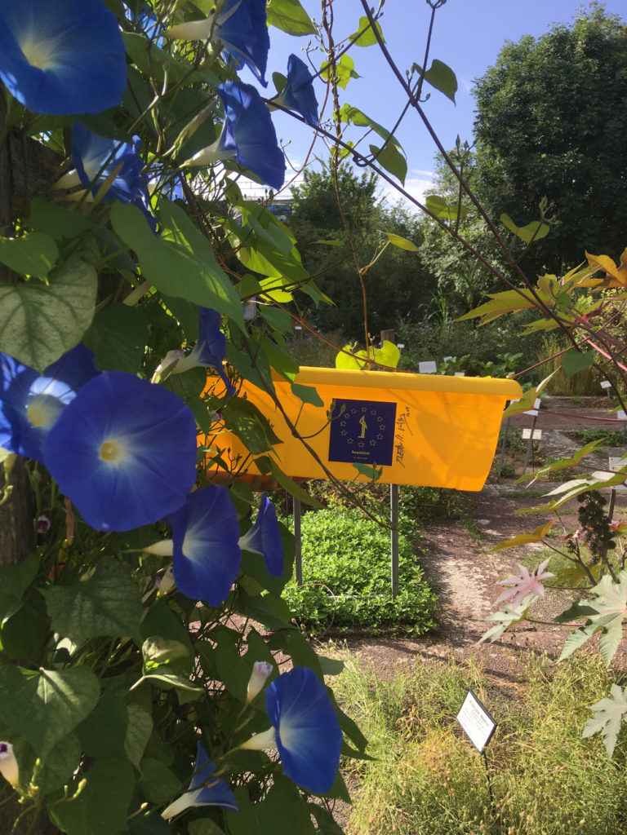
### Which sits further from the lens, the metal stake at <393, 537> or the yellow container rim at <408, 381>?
metal stake

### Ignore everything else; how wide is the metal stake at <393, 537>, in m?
0.027

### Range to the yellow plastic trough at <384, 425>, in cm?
246.1

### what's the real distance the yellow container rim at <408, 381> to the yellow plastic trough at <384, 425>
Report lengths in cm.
15.8

